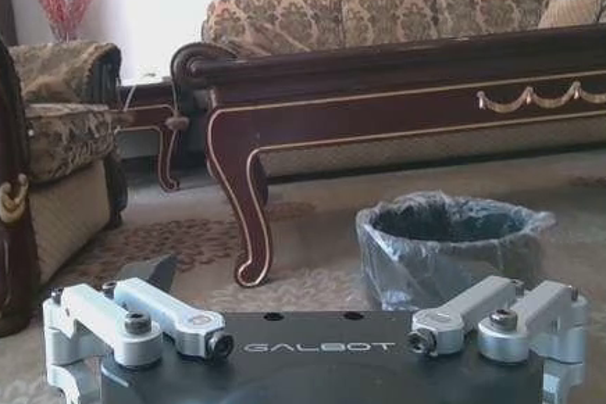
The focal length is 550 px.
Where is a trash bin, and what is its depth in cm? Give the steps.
Location: (430, 243)
Opposite edges: (362, 261), (549, 227)
Span in pixels = √((549 − 362)² + (261 − 227)²) = 190 px
True span ≈ 21.9 cm
Depth = focal length × true span / span in pixels = 550 × 21.9 / 190 = 63.4 cm
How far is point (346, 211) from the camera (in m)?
1.83
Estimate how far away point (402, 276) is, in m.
0.62
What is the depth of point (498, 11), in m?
2.95
